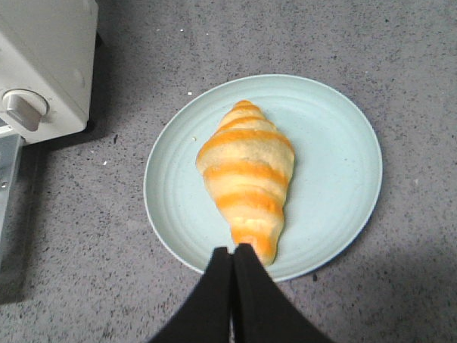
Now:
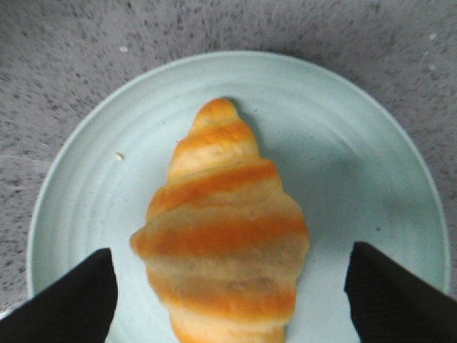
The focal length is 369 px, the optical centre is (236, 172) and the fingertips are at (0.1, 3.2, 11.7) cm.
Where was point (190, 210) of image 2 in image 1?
[223, 131]
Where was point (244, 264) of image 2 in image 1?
[249, 148]
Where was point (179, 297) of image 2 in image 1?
[216, 171]
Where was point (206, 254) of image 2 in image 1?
[229, 142]
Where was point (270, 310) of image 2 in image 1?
[265, 173]
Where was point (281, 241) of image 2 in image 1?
[270, 141]
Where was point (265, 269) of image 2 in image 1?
[261, 153]
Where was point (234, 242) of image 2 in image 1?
[244, 137]
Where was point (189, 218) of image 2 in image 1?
[222, 132]
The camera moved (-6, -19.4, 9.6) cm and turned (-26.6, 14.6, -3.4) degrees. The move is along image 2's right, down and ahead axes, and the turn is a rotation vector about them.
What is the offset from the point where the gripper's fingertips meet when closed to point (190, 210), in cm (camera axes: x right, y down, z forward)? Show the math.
In image 1: (223, 131)
Lens distortion: small
With the camera's turn undone = (223, 131) rotated by (26.6, -14.6, 3.4) degrees = (121, -80)
Shift in y = -80 - 210 = -290 px
Pixels from centre = -80 - 172 = -252 px
Depth = (focal length * move down - pixels from centre * move ahead) / shift = (369 * (-19.4) - (-252) * 9.6) / (-290) = (-7158.6 - (-2419.2)) / (-290) = -4739.4 / (-290) = 16.3 cm
Right of the camera = (x - centre x) * depth / focal length = (190 - 236) * 16.3 / 369 = -2.0 cm
Down from the camera = (y - centre y) * depth / focal length = (210 - 172) * 16.3 / 369 = 1.7 cm
From the fingertips = (right, down, depth) - fingertips = (-2.0, 1.7, 16.3) - (0.1, 3.2, 11.7) = (-2.1, -1.5, 4.6) cm
Would closing now pinch that exact spot? no
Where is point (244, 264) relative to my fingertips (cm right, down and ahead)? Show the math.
In image 1: (249, 148)
Lens distortion: small
With the camera's turn undone = (249, 148) rotated by (26.6, -14.6, 3.4) degrees = (154, -50)
Shift in y = -50 - 264 = -314 px
Pixels from centre = -50 - 172 = -222 px
Depth = (focal length * move down - pixels from centre * move ahead) / shift = (369 * (-19.4) - (-222) * 9.6) / (-314) = (-7158.6 - (-2131.2)) / (-314) = -5027.4 / (-314) = 16.0 cm
Right of the camera = (x - centre x) * depth / focal length = (244 - 236) * 16.0 / 369 = 0.3 cm
Down from the camera = (y - centre y) * depth / focal length = (264 - 172) * 16.0 / 369 = 4.0 cm
From the fingertips = (right, down, depth) - fingertips = (0.3, 4.0, 16.0) - (0.1, 3.2, 11.7) = (0.2, 0.8, 4.3) cm
Would closing now pinch that exact spot? no
